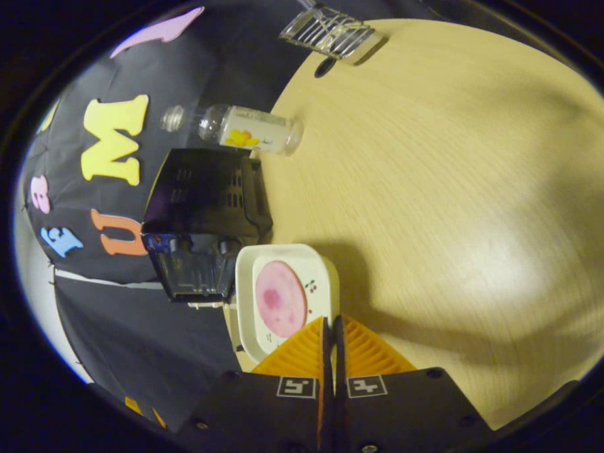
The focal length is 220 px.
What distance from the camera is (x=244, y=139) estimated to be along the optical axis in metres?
0.24

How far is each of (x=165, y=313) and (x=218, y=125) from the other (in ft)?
3.10

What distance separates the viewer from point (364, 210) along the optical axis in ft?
0.53

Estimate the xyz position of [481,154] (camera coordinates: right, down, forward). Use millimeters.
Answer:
(100, -50, 81)

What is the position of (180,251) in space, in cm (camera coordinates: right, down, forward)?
(-16.3, 3.5, 24.6)

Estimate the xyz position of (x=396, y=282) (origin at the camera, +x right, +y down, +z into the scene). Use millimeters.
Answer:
(64, 43, 130)

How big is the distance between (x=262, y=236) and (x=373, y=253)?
0.22 meters

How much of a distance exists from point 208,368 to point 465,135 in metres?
1.47

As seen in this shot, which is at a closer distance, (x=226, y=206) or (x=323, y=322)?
(x=323, y=322)

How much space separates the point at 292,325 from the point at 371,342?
0.10m

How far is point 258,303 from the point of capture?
0.769 feet

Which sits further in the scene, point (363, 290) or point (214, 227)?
point (214, 227)

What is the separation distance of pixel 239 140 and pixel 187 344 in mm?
1135

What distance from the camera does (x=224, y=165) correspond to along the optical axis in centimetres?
36.1

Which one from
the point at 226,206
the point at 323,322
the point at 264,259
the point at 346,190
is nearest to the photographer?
the point at 323,322

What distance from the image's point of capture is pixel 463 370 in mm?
70

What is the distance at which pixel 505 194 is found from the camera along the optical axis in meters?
0.07

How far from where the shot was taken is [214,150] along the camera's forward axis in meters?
0.38

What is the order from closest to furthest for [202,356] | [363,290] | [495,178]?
[495,178] < [363,290] < [202,356]

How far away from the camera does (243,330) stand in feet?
0.76

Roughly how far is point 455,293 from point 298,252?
121 mm

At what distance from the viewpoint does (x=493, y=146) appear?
73 mm

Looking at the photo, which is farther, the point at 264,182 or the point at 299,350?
the point at 264,182
